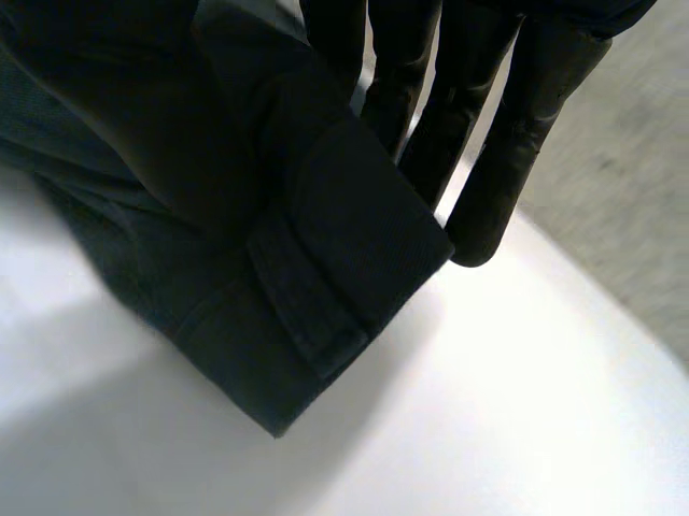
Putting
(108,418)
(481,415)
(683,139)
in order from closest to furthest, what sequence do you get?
(108,418) → (481,415) → (683,139)

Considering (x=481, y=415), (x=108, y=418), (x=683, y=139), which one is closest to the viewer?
(x=108, y=418)

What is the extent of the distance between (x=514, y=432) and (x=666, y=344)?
31.0 centimetres

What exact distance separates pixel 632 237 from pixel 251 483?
19.49 inches

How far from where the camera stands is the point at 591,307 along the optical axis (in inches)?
18.86

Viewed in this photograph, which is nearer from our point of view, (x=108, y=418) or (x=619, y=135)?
(x=108, y=418)

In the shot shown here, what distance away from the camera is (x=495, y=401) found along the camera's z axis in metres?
0.33

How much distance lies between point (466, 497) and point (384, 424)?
2.75 inches

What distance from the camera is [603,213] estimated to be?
50.3cm

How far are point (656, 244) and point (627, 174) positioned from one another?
87 mm

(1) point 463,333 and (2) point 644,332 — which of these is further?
(2) point 644,332

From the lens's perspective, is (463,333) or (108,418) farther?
(463,333)

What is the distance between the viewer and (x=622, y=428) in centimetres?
38.3

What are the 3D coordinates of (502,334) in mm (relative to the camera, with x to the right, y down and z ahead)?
(146, 73, 383)

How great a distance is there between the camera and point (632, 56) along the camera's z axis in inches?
17.99

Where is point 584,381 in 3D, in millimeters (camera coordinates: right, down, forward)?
(229, 120, 397)

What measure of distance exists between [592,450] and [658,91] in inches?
14.89

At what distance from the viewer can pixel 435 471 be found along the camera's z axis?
10.74 inches

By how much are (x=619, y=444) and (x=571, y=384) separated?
0.06 metres

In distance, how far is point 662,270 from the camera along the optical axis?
48.4 centimetres

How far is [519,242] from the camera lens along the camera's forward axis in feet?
1.62

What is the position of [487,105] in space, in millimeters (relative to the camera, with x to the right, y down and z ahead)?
(187, -191, 541)

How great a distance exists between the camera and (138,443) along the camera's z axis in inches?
8.12
